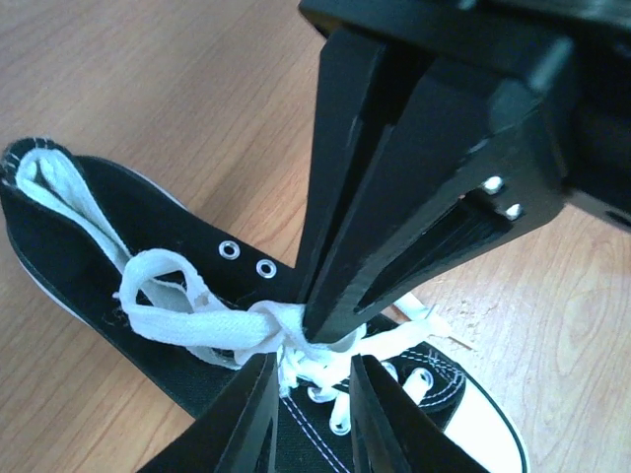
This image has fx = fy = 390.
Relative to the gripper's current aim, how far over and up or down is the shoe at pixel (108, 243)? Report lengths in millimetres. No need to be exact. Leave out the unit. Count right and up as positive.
[-77, 10]

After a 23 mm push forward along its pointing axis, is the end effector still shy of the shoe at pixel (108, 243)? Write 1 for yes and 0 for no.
1

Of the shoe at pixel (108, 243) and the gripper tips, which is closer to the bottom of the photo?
the gripper tips

